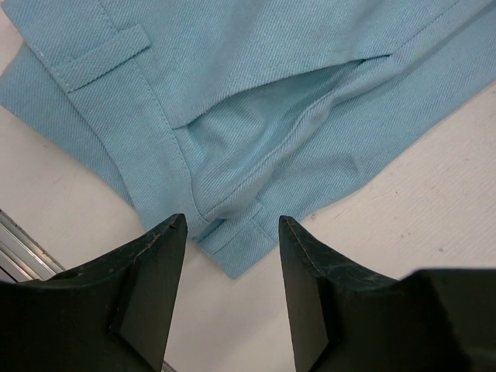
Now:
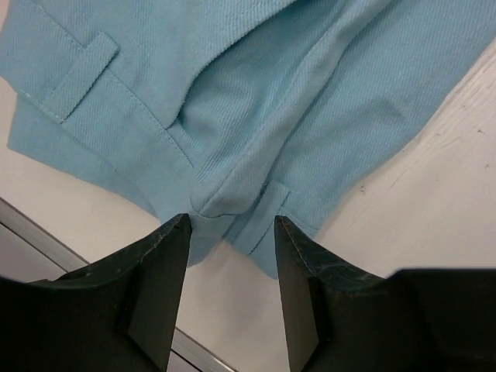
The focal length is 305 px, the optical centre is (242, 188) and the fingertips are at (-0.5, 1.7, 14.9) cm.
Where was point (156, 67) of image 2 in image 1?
[180, 73]
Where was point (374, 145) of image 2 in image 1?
[334, 186]
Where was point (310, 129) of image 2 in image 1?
[292, 162]
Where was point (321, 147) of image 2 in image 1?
[294, 178]
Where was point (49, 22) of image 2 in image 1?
out of view
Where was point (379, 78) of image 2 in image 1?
[349, 139]
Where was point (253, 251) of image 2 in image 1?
[218, 252]
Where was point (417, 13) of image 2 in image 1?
[381, 102]
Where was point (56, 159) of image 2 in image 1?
[45, 124]
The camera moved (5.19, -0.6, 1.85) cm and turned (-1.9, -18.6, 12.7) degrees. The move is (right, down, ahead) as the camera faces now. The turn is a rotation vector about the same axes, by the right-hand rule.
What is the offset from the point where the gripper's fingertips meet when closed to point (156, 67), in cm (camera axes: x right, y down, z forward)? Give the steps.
Match in image 1: (180, 73)
Lens distortion: small
Without the rotation = (180, 73) rotated by (1.9, 18.6, -12.7) degrees = (254, 70)
Disparity in x = 254 - 156 = 98 px
Pixels from centre = 254 - 242 = 12 px
Depth = (focal length × move right - pixels from centre × move ahead) / disparity = (305 × 5.19 - 12 × 1.85) / 98 = (1582.95 - 22.2) / 98 = 1560.75 / 98 = 15.9 cm
Right of the camera = (x - centre x) × depth / focal length = (156 - 242) × 15.9 / 305 = -4.5 cm
Down from the camera = (y - centre y) × depth / focal length = (67 - 188) × 15.9 / 305 = -6.3 cm
Offset = (right, down, depth) - fingertips = (-4.5, -6.3, 15.9) - (-0.5, 1.7, 14.9) = (-4.0, -8.0, 1.0) cm
Is that point where the fingertips would close? no
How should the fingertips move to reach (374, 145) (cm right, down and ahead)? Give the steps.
Match in image 1: (334, 186)
Lens distortion: small
Without the rotation = (334, 186) rotated by (1.9, 18.6, -12.7) degrees = (453, 139)
Disparity in x = 453 - 374 = 79 px
Pixels from centre = 453 - 242 = 211 px
Depth = (focal length × move right - pixels from centre × move ahead) / disparity = (305 × 5.19 - 211 × 1.85) / 79 = (1582.95 - 390.35) / 79 = 1192.6 / 79 = 15.1 cm
Right of the camera = (x - centre x) × depth / focal length = (374 - 242) × 15.1 / 305 = 6.5 cm
Down from the camera = (y - centre y) × depth / focal length = (145 - 188) × 15.1 / 305 = -2.1 cm
Offset = (right, down, depth) - fingertips = (6.5, -2.1, 15.1) - (-0.5, 1.7, 14.9) = (7.0, -3.8, 0.2) cm
Is that point where the fingertips would close? no
